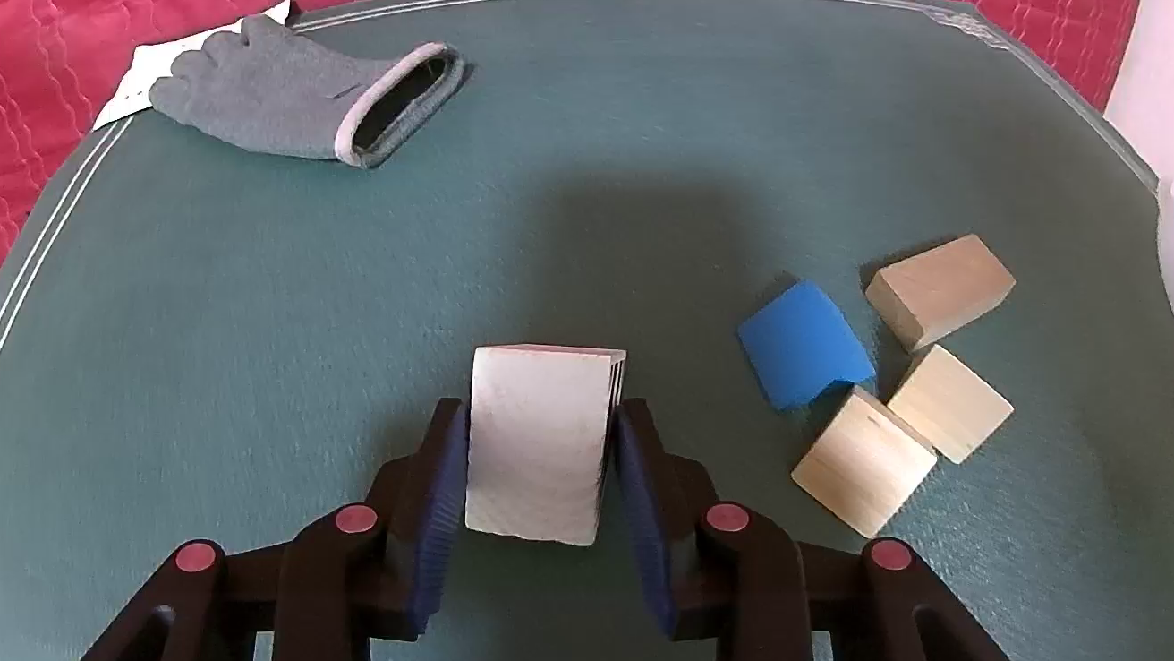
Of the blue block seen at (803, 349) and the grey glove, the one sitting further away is the grey glove.
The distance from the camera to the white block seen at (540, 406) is 0.11 meters.
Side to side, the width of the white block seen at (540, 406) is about 0.03 meters.
